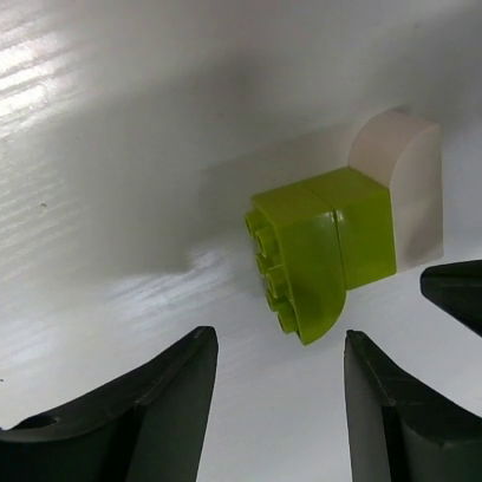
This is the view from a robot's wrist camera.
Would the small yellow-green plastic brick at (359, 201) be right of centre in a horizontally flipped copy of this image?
no

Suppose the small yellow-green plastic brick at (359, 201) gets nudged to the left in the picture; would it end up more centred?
yes

